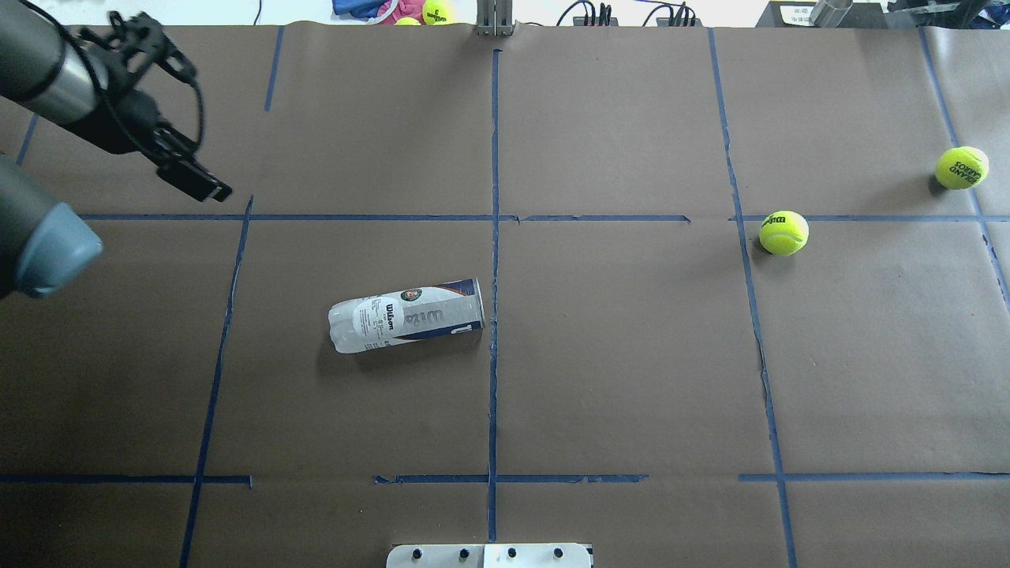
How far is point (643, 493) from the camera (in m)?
0.75
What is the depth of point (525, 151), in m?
0.94
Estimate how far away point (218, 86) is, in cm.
98.4
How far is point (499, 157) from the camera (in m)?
0.94
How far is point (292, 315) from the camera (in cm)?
83.1
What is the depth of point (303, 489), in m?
0.75
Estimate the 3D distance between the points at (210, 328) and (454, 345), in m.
0.37
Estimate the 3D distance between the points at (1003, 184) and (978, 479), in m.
0.50
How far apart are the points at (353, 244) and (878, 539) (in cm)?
85.3
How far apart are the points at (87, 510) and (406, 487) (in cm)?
42.3
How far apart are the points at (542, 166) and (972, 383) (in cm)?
72.2
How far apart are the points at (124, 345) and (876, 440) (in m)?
1.10
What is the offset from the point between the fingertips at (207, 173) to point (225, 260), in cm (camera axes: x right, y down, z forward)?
-7.0, 10.1, 17.9
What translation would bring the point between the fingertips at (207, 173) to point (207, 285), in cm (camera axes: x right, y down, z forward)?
-9.4, 13.9, 17.0
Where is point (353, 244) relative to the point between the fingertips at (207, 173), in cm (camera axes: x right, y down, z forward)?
12.6, 7.5, 19.6
